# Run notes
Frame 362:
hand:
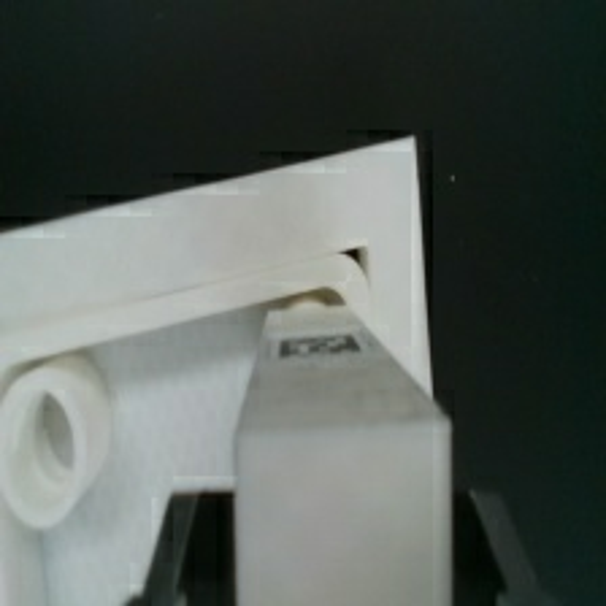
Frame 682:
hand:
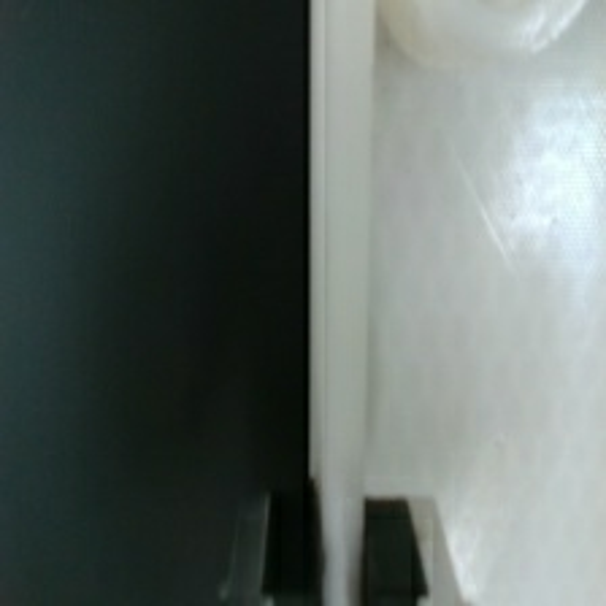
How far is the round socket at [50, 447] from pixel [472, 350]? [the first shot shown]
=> The distance of the round socket at [50, 447] from pixel [472, 350] is about 18.5 centimetres.
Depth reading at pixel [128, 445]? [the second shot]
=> From where the picture was taken, pixel [128, 445] is about 10.7 centimetres away.
